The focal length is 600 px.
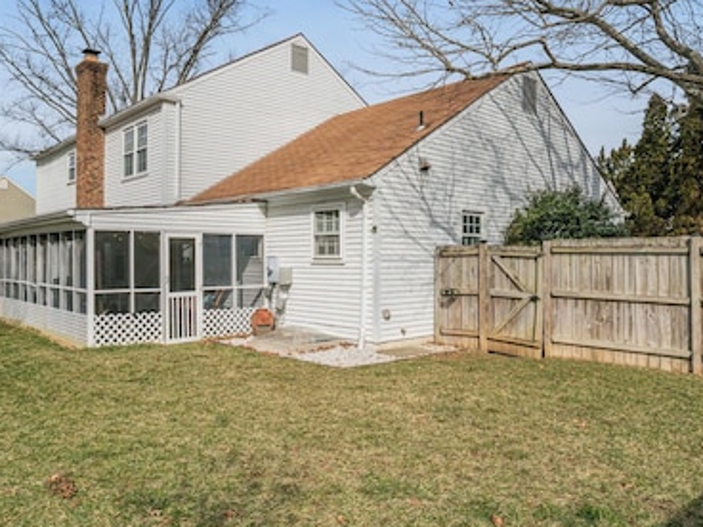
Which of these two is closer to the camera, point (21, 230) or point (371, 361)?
point (371, 361)

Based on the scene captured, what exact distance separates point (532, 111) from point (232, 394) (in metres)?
10.9

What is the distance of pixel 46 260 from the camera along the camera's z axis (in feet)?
45.7

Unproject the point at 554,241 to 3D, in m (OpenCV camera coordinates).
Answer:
(3.55, -0.40, 10.76)

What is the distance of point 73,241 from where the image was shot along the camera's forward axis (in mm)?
12373

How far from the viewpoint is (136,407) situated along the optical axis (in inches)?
285

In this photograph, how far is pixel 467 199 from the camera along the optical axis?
13.6 metres

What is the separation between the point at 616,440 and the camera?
6267 millimetres

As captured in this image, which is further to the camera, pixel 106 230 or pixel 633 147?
pixel 633 147

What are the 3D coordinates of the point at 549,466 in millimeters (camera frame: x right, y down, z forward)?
(1728, 1788, 5472)

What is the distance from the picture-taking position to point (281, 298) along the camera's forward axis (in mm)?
13620

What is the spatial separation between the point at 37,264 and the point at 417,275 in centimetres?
946

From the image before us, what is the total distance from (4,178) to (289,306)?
37.2 metres

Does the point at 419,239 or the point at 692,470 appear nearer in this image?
the point at 692,470

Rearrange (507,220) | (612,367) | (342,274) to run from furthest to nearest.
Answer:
(507,220) > (342,274) > (612,367)

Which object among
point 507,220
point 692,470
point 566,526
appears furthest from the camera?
point 507,220

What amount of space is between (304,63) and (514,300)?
10.9 metres

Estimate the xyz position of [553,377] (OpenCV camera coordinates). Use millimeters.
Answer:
(2990, 1688, 9239)

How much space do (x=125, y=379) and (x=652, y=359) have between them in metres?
8.15

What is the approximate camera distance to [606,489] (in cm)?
497

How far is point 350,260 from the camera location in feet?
39.2

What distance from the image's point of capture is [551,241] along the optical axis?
10776 mm

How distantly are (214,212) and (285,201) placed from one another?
1.59 metres
